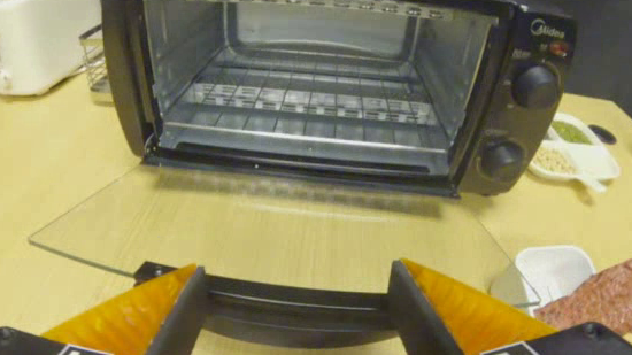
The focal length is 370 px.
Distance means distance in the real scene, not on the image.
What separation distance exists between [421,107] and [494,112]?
12.9cm

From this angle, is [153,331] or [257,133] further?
[257,133]

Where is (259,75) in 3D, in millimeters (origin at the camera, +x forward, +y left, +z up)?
(422, 68, 139)

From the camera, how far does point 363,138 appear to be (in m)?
0.350

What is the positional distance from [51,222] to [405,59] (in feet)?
1.502

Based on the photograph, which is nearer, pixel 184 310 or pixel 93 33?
pixel 184 310

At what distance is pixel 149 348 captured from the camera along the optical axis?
0.287ft

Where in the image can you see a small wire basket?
(94, 59)

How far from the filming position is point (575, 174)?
34.7cm

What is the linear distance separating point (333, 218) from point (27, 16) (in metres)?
0.490

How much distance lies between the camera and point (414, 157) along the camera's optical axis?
320 mm

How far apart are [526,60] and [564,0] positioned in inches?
21.85

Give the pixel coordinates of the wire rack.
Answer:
(305,103)

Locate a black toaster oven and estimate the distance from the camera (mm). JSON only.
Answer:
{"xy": [530, 86], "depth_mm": 221}

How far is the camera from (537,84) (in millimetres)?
218

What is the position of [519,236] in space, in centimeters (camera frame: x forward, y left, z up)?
(29.7, -18.5, -6.8)

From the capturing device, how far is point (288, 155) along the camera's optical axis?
318 mm

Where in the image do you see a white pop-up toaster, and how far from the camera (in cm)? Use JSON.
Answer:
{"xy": [36, 31], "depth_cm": 36.3}

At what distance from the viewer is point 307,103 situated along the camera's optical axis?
0.389 m

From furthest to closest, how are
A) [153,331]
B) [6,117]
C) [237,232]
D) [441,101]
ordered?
[6,117] → [441,101] → [237,232] → [153,331]

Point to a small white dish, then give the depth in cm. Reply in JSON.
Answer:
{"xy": [550, 270], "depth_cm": 22.6}

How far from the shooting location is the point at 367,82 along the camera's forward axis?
0.433 metres
